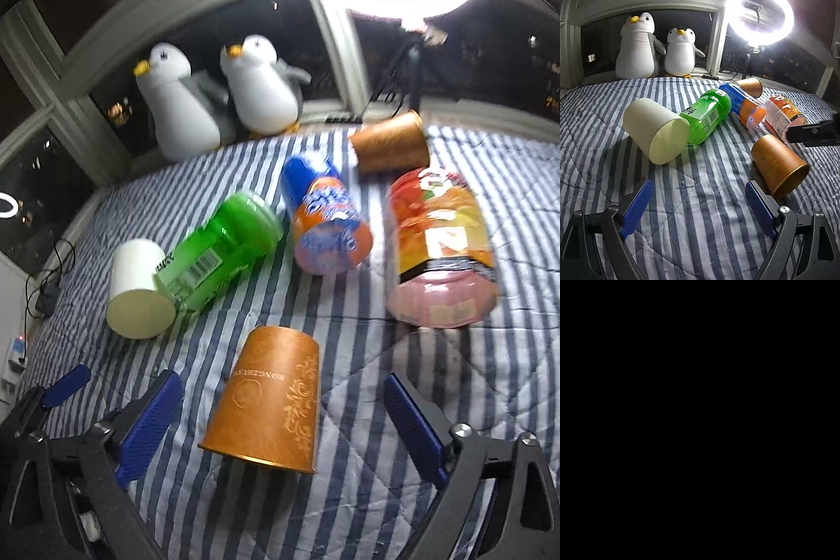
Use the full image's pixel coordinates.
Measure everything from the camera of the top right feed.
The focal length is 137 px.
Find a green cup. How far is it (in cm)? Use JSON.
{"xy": [707, 117], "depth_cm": 20.9}
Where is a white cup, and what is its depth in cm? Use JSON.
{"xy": [656, 130], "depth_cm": 15.2}
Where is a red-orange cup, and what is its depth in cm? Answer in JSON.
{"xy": [777, 163], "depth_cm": 15.6}
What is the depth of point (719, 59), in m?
0.524
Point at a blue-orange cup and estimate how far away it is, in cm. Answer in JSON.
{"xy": [745, 105], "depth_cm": 26.4}
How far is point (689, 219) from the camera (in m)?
0.144
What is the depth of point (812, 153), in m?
0.261
